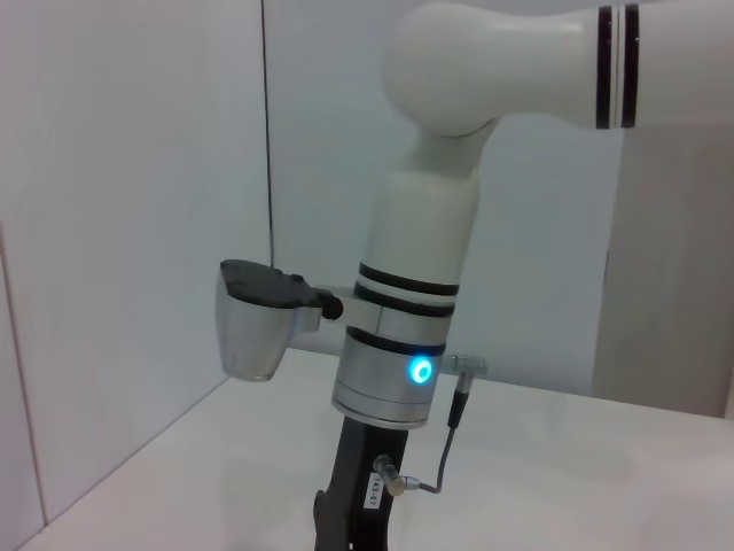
Prompt: Which object lies further away from the lens, the point at [134, 186] or the point at [224, 98]?
Response: the point at [224, 98]

Prompt: Which object lies further away from the lens, the point at [585, 85] or the point at [641, 389]?
Response: the point at [641, 389]

Prompt: Which object lies further away from the lens, the point at [658, 214] or the point at [556, 354]?
Response: the point at [658, 214]

Prompt: please estimate depth for the point at [715, 476]
Measure in cm. Round it.
Response: about 64 centimetres

